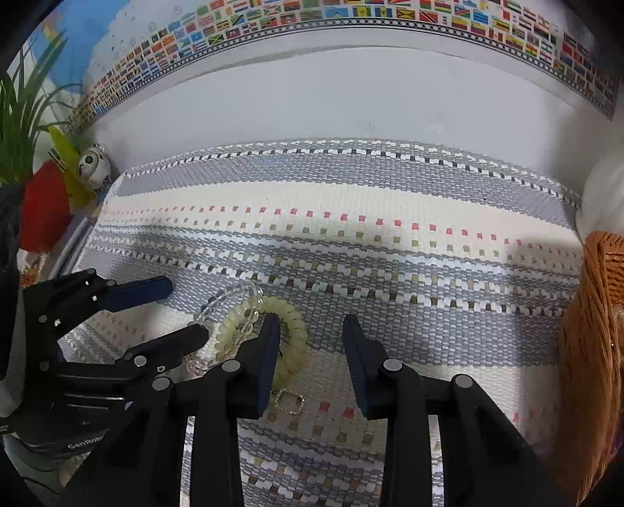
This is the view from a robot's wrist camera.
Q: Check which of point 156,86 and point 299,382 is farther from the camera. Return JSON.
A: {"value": "point 156,86"}
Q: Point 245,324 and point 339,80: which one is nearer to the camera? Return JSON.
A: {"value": "point 245,324"}
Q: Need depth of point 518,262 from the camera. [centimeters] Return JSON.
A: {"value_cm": 12.4}
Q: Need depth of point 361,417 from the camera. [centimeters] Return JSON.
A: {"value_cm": 10.0}
